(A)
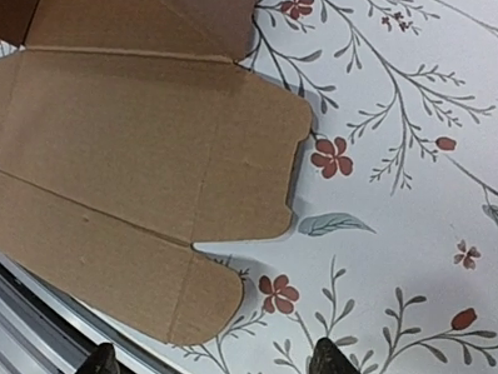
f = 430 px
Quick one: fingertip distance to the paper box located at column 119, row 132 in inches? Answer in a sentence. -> It measures 6.1 inches.
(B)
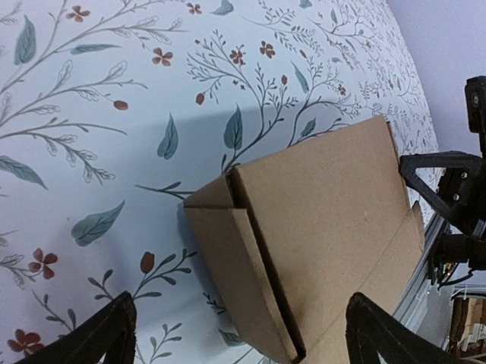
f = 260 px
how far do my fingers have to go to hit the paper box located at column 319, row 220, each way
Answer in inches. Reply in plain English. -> 1.4 inches to the right, 0.8 inches up and 1.4 inches forward to reach the paper box located at column 319, row 220.
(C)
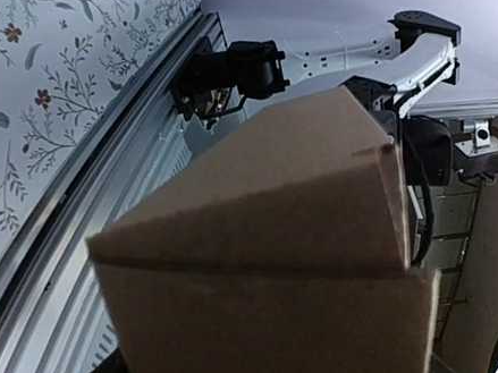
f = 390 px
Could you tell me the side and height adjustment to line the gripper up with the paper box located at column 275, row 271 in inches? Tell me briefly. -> About 0.0 inches to the right and 2.0 inches up.
